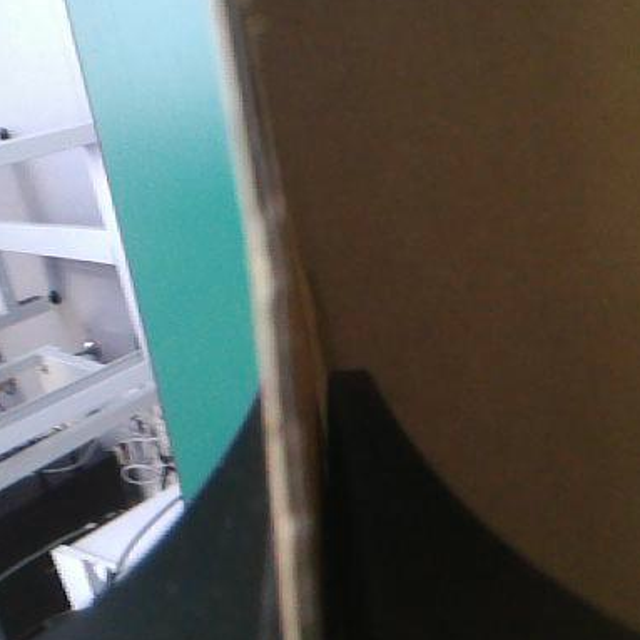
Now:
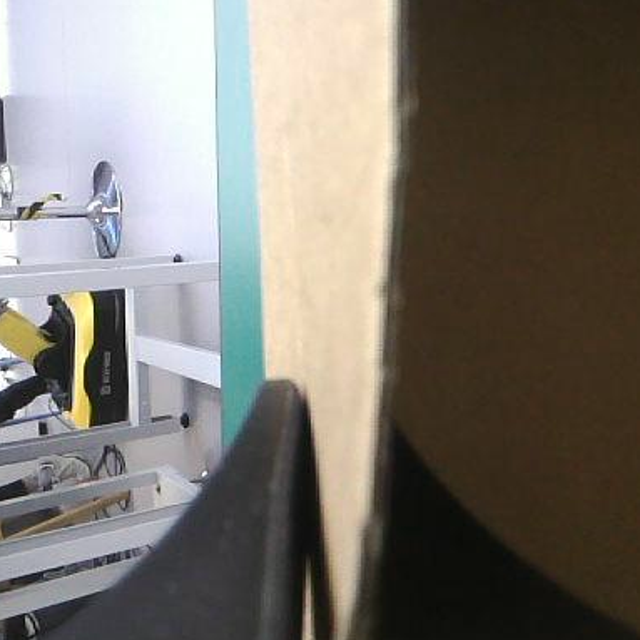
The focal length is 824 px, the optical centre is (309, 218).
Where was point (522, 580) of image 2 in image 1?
on the gripper
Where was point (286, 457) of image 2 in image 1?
on the gripper
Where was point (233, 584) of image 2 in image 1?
on the gripper
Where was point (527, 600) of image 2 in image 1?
on the gripper
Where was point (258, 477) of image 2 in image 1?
on the gripper
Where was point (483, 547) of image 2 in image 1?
on the gripper
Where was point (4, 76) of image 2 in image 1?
out of view
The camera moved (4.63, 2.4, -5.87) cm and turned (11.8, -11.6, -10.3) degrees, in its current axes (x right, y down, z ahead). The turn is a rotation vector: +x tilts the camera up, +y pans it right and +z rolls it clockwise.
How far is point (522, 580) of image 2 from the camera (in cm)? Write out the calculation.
Match in image 1: it moves with the camera, so can't triangulate
Depth by eye ≈ 6.9 cm
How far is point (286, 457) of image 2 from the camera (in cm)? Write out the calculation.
Match in image 1: it moves with the camera, so can't triangulate
Depth by eye ≈ 9.1 cm
